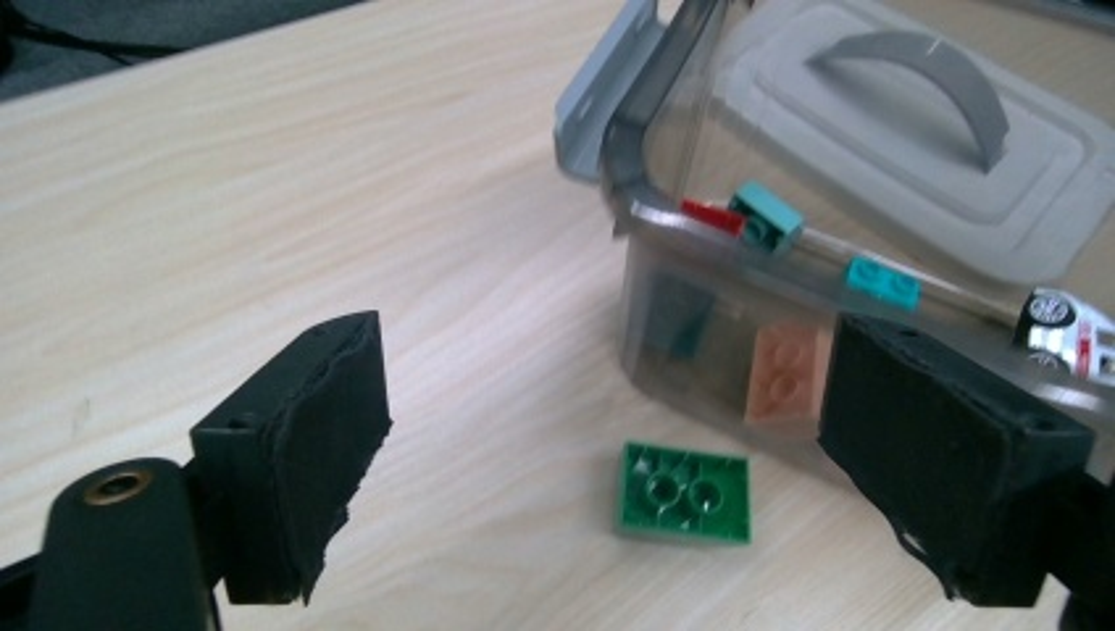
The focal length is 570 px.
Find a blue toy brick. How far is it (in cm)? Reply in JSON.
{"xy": [892, 282], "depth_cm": 26.3}
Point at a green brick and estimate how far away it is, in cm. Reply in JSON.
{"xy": [682, 487], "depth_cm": 22.1}
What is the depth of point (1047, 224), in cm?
30.5
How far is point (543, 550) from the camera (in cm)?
22.3
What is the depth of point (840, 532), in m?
0.231
